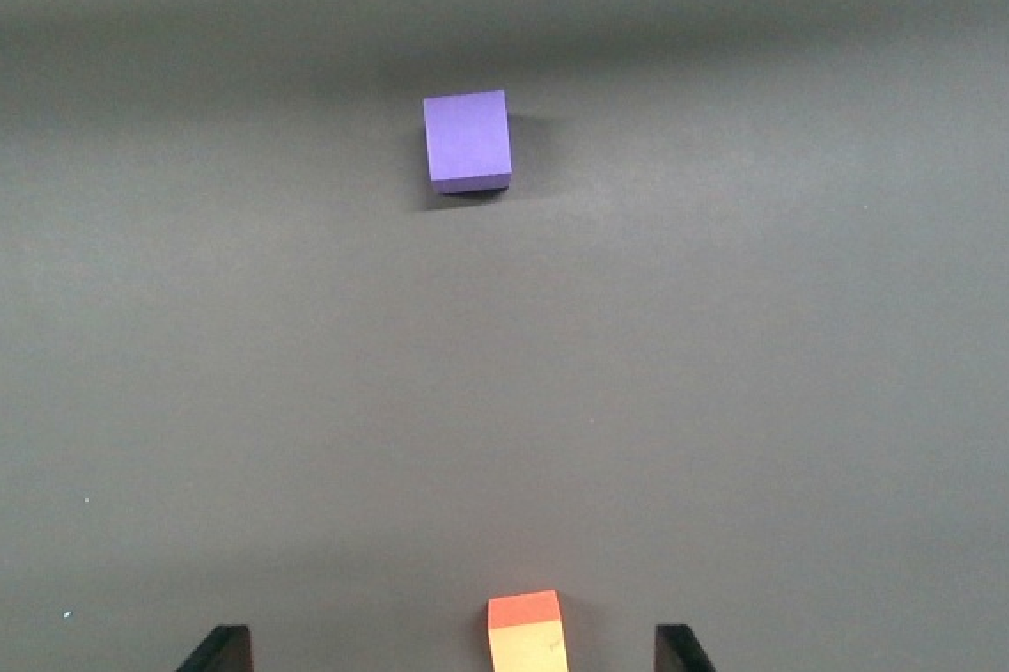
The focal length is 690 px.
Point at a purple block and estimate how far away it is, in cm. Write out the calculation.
Position in the image: (467, 125)
Endpoints: (463, 94), (472, 191)
Size in pixels = √((472 - 463)² + (191 - 94)²) = 97 px
Real size ≈ 7.0 cm
Distance from the camera = focal length × real size / size in pixels = 690 × 7.0 / 97 = 49.8 cm
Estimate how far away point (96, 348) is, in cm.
59.5
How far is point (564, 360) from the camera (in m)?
0.590
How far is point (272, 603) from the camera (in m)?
0.624
